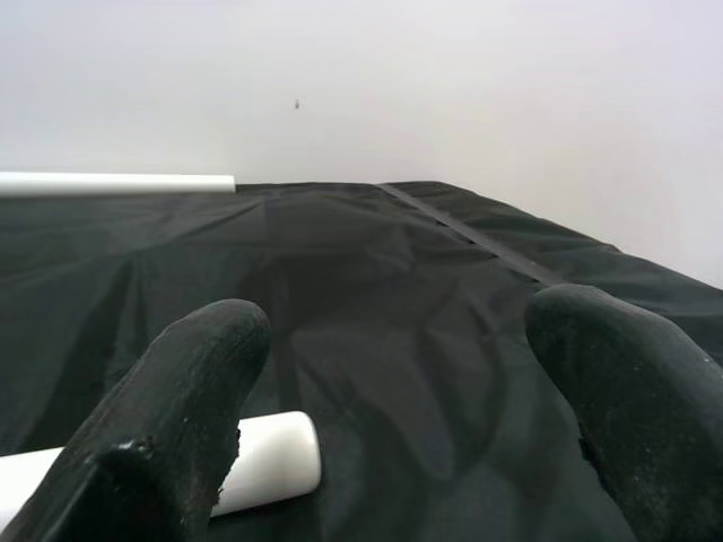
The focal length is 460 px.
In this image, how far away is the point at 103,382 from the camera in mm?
183

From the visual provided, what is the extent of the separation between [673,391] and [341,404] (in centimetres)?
13.2

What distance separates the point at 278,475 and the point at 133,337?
11.7 cm

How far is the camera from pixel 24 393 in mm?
173

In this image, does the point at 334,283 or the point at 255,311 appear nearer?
the point at 255,311

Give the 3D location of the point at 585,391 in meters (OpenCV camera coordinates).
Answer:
(0.040, 0.023, 0.081)

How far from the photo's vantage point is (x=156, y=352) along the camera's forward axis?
68 mm

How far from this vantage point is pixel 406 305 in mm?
271

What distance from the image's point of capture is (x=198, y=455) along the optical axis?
2.57 inches

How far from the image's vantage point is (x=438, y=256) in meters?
0.359

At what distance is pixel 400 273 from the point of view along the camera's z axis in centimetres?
31.8

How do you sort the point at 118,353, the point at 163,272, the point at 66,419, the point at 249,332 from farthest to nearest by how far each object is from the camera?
the point at 163,272 > the point at 118,353 > the point at 66,419 > the point at 249,332

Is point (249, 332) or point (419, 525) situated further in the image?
point (419, 525)

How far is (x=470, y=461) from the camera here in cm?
15.1

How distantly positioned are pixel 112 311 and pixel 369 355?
137 millimetres

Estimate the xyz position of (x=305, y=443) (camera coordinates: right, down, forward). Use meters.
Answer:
(-0.017, 0.059, 0.147)

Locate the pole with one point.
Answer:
[264, 456]

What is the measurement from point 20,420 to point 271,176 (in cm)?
50.0
